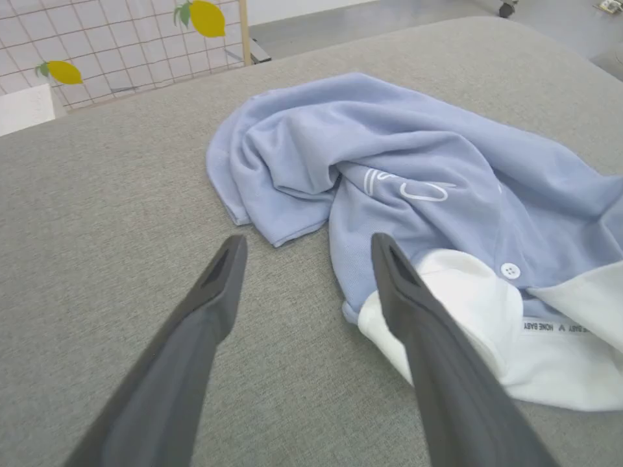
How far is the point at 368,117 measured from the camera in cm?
23.4

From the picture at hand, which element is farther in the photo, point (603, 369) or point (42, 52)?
point (42, 52)

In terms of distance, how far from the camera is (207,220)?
0.226 meters

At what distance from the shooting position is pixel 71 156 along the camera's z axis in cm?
25.2

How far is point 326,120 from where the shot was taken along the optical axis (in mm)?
223

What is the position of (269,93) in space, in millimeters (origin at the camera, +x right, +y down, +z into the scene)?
(-35, -118, 260)

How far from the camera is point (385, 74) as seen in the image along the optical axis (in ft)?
1.175

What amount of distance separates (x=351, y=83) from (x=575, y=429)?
0.280 metres

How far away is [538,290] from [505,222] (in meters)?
0.049

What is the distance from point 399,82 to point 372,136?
17.4 cm

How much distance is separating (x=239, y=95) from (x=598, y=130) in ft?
1.277

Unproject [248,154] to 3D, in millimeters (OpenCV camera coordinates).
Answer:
(-46, -59, 228)

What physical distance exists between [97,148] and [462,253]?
0.977 ft

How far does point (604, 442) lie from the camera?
19.7cm

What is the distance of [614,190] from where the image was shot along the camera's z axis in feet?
0.833

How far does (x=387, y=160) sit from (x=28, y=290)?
24.6cm

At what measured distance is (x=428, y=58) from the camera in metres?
0.390

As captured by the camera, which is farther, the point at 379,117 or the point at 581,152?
the point at 581,152

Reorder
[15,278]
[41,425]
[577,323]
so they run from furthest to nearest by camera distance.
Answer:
[577,323]
[15,278]
[41,425]

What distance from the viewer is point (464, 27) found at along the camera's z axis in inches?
18.18

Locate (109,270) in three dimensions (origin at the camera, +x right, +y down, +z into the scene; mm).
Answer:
(-131, 24, 198)

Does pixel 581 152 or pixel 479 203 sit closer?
pixel 479 203

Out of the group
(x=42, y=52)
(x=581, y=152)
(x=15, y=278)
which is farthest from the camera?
(x=42, y=52)
